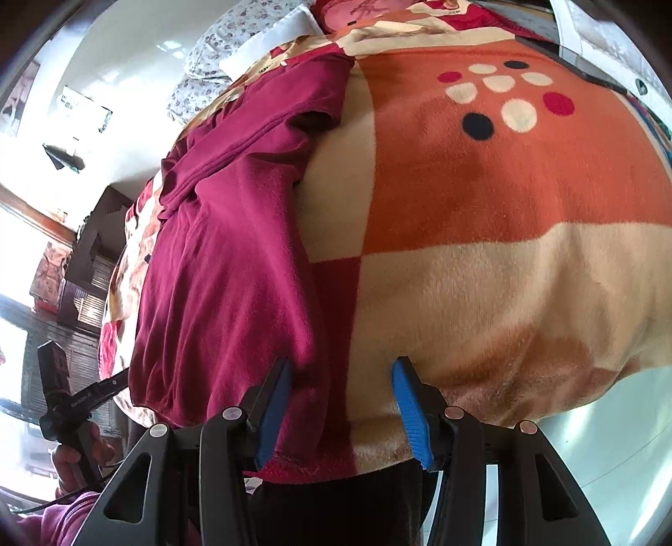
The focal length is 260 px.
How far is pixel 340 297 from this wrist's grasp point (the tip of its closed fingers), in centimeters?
4.1

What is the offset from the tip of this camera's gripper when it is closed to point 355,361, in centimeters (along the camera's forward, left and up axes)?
(0.2, -0.8, 0.4)

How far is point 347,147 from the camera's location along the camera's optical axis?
7.72 inches

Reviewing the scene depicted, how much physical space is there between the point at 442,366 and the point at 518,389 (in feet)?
0.144

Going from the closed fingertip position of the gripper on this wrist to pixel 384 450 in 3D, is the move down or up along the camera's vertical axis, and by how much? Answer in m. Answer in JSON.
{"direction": "down", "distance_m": 0.046}

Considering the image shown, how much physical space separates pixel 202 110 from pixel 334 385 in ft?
2.376

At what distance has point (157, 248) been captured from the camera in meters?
0.347

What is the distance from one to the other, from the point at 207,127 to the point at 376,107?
1.113ft

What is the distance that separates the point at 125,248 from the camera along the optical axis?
516mm

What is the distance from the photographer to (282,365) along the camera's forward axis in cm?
10.5

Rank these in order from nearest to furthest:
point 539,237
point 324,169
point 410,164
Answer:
point 539,237 → point 410,164 → point 324,169

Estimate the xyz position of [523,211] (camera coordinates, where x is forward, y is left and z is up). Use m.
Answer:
(0.120, -0.111, 0.053)

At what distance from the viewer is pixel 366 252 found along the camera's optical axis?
15.0cm

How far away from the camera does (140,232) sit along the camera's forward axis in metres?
0.457

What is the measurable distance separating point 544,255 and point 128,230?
0.879m

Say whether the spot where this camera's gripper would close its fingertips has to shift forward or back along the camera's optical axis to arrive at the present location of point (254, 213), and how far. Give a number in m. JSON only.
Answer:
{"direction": "forward", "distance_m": 0.037}

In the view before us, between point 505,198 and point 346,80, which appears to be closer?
point 505,198

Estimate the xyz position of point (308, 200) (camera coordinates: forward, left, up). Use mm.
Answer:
(188, 23, 75)

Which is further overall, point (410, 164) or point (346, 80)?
point (346, 80)

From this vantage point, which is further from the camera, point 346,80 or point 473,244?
point 346,80

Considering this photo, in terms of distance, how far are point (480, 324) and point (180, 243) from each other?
336 millimetres

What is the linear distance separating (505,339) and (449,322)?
2.9 cm

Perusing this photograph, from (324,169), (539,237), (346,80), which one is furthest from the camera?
(346,80)

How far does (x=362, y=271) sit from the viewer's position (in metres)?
0.147

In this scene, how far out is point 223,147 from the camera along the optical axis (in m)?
0.272

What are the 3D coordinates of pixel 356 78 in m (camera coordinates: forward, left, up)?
(0.243, -0.024, 0.284)

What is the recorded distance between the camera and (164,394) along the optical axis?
202mm
